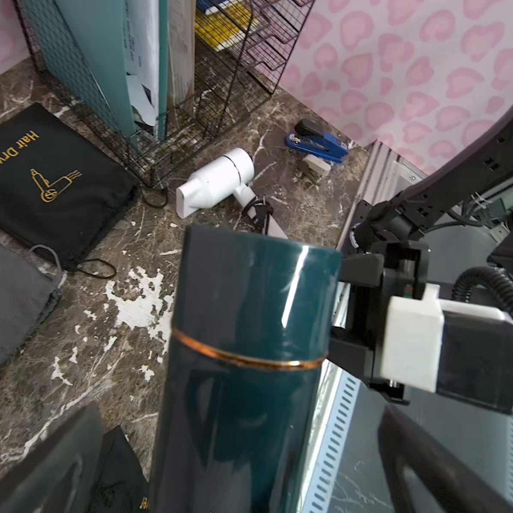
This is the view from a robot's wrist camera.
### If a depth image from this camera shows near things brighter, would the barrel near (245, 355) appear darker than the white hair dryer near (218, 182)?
no

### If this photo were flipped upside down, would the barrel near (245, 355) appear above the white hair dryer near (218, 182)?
yes

